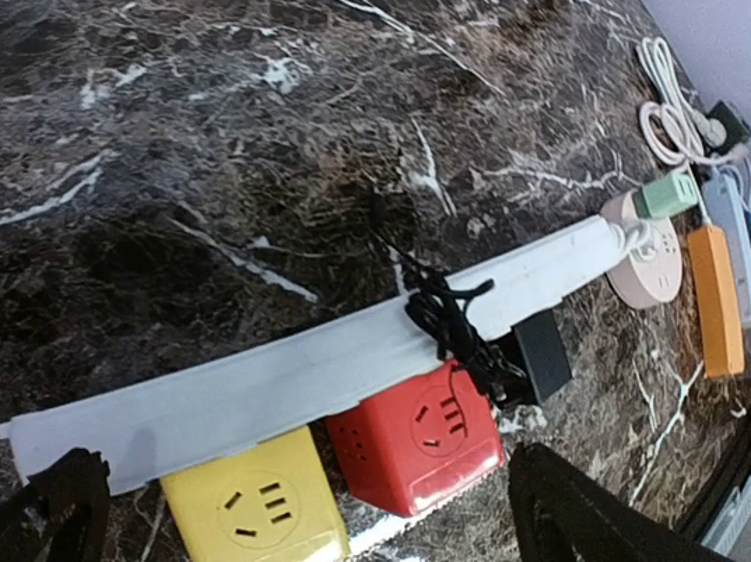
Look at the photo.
> Suppose a robot must pull the white power strip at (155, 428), not push it, so it lines up with the image centre. Which side of the white power strip should the gripper hold, left or right?
right
> Switching this landscape shot to portrait by rotating it 90 degrees to the right, is the white power strip below or above the red cube at (420, 442)?
above
> Turned a quarter turn clockwise, would the yellow cube at (258, 505) sit above the red cube at (420, 442) in the picture?
yes
